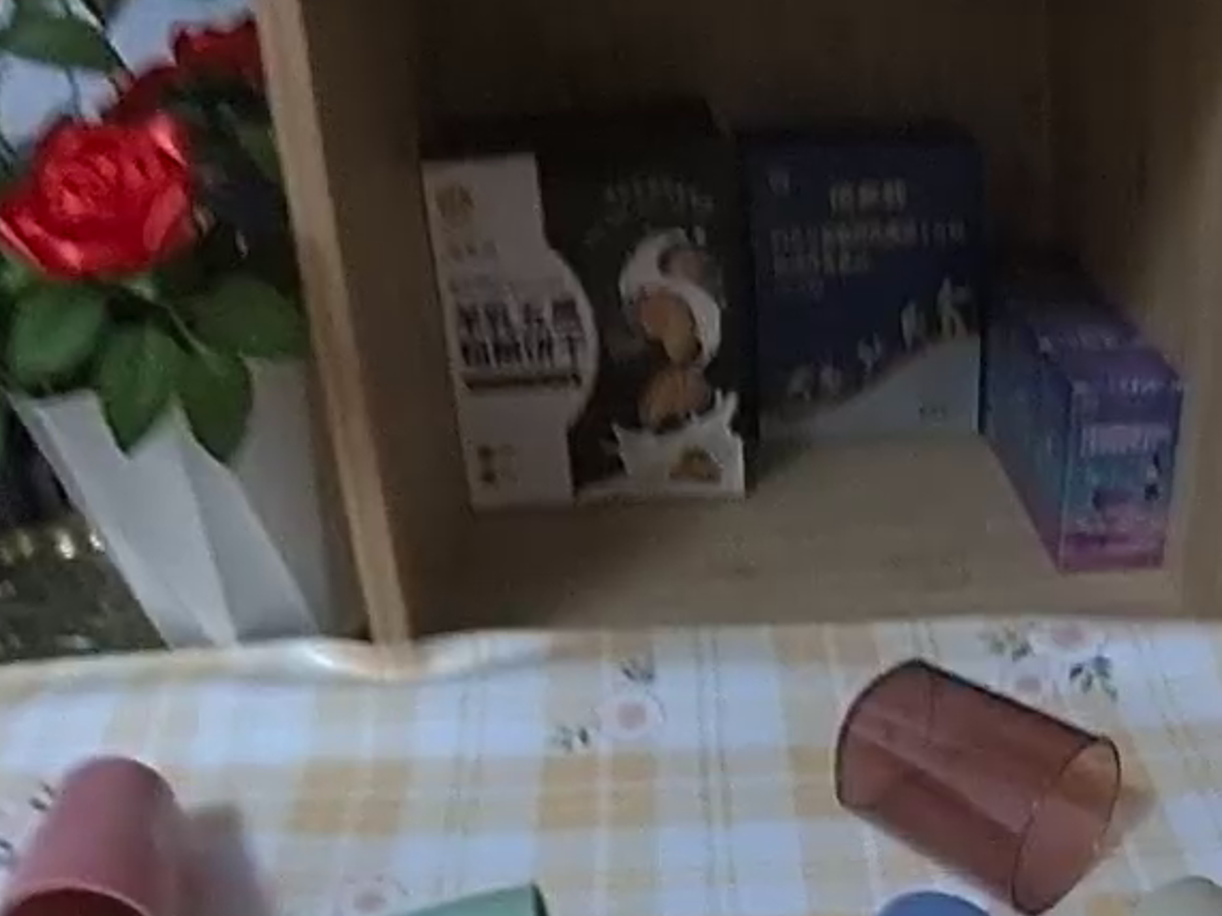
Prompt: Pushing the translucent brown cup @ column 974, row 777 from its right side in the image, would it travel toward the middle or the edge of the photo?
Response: the middle

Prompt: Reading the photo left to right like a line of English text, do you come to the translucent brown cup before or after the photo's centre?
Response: after

